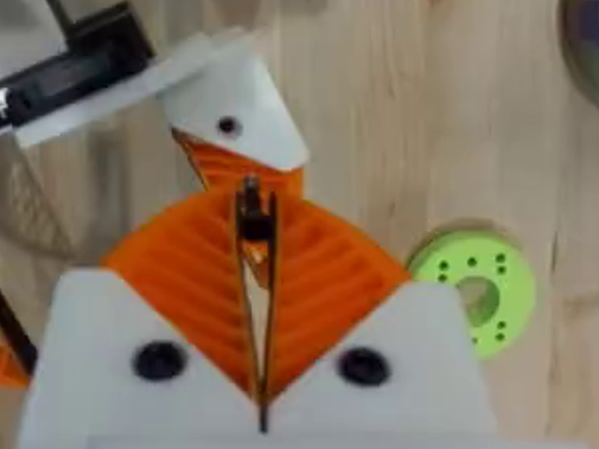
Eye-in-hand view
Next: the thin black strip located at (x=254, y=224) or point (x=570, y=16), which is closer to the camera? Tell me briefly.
The thin black strip located at (x=254, y=224) is nearer.
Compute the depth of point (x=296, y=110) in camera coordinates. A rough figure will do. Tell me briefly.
Roughly 447 millimeters from the viewpoint.
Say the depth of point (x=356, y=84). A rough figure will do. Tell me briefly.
Depth: 449 millimeters.
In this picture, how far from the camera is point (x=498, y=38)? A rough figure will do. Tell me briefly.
Close to 456 millimeters.
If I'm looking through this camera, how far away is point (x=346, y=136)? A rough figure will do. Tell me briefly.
About 458 millimeters from the camera.
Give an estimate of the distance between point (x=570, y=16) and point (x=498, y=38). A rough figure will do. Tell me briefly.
Roughly 43 millimeters.
